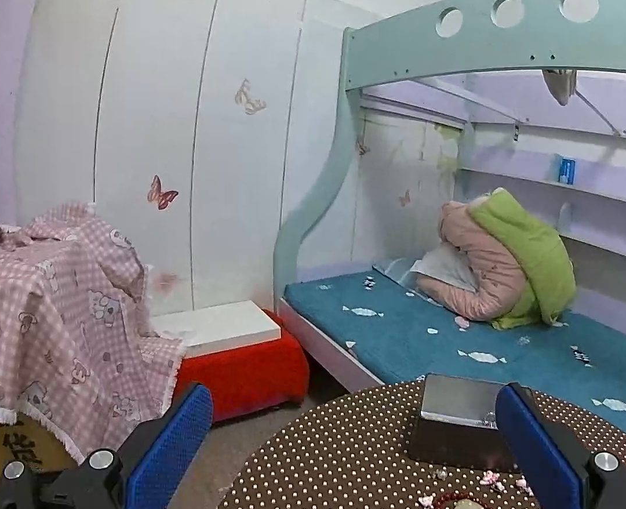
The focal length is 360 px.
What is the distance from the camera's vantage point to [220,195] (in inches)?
55.34

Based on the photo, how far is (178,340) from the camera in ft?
3.86

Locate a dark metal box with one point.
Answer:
(455,424)

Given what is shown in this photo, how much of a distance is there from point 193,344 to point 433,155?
1.58m

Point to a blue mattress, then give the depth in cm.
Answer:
(556,352), 107.5 cm

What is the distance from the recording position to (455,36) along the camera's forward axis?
930 mm

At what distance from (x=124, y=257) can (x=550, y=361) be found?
1.48m

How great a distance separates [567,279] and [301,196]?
1.23 meters

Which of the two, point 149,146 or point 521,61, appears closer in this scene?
point 521,61

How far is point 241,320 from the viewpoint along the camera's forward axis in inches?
54.47

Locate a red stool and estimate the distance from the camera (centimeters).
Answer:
[243,369], 123.5 centimeters

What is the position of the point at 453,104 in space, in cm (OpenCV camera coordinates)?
(78.1, -88.7, 181.0)

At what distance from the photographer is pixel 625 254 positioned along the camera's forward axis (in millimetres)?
1100

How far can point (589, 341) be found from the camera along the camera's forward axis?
1.13 m

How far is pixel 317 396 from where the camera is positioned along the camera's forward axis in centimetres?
148.5

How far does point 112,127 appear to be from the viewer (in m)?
1.12

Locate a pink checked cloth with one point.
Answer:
(35,306)

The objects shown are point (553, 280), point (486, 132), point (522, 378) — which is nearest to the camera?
point (522, 378)

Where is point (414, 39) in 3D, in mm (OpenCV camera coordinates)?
(340, -794, 1090)

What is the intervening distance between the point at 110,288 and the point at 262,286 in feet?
2.59
